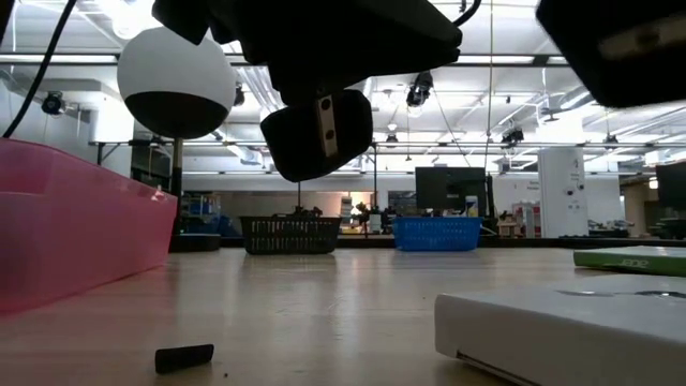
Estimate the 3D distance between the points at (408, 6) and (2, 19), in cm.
46.9
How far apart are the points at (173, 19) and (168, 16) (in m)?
0.003
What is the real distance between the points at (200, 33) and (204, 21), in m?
0.008
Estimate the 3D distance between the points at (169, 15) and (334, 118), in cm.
13.8
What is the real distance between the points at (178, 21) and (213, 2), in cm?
7.3
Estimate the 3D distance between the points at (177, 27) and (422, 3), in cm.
20.1
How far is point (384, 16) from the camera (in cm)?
11.8
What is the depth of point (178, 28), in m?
0.244
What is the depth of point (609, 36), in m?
0.128
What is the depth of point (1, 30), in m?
0.367
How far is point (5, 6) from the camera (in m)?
0.363
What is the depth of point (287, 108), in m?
0.198
